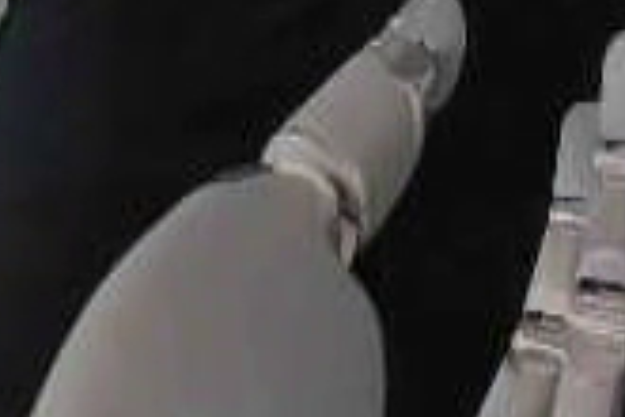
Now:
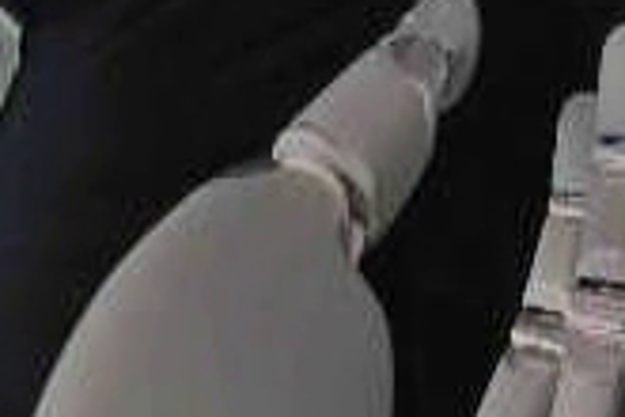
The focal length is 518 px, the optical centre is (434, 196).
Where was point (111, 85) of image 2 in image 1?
[100, 34]
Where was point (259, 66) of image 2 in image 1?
[247, 25]
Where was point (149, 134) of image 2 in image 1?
[136, 86]
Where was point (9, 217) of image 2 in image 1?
out of view
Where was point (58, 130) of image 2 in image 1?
[45, 77]
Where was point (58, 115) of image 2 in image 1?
[46, 61]
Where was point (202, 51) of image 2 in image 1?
[192, 6]
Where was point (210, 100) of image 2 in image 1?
[197, 55]
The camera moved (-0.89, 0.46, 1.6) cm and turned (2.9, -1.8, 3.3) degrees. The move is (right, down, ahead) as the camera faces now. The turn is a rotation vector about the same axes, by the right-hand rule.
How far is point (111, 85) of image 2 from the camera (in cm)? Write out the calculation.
Same point in image 1: (100, 34)
Lens distortion: too large to triangulate
Depth ≈ 121.3 cm
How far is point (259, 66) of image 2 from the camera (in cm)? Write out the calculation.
Same point in image 1: (247, 25)
Lens distortion: too large to triangulate
Depth ≈ 103.5 cm
